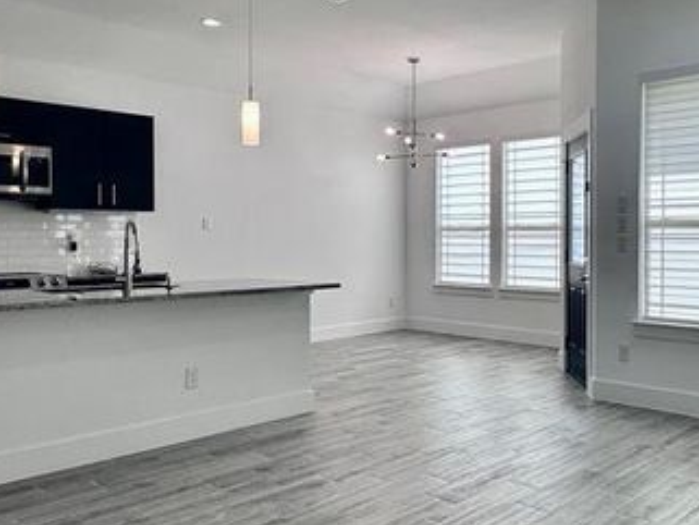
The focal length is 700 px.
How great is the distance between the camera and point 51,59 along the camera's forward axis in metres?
6.69

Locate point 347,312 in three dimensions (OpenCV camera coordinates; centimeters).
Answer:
(6, 62, 896)

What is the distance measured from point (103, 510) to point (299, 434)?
1371mm

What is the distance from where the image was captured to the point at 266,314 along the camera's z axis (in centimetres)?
502

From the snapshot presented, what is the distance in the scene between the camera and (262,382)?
5.00 meters

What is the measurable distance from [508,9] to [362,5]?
1193mm

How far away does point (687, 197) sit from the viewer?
4665 millimetres

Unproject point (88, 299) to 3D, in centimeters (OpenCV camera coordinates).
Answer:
(-137, 20, 419)

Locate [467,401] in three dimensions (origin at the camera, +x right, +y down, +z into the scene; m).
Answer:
(0.94, 1.07, 5.35)

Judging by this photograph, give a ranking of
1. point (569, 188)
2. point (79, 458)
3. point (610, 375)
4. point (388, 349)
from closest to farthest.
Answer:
point (79, 458) → point (610, 375) → point (569, 188) → point (388, 349)

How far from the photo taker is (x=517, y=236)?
809 cm

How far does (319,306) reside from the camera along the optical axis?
862 centimetres

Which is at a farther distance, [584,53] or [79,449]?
[584,53]

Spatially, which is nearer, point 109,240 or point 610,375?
point 610,375

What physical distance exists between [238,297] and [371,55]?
349 cm

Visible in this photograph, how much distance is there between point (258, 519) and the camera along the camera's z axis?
332 cm

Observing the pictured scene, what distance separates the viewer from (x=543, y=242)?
7818 mm

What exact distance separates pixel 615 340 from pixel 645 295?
429 mm

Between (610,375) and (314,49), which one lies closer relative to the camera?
(610,375)

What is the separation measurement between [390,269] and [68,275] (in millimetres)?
4002

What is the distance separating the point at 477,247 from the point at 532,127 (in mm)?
1628

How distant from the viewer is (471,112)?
337 inches

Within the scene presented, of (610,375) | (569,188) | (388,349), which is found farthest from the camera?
(388,349)
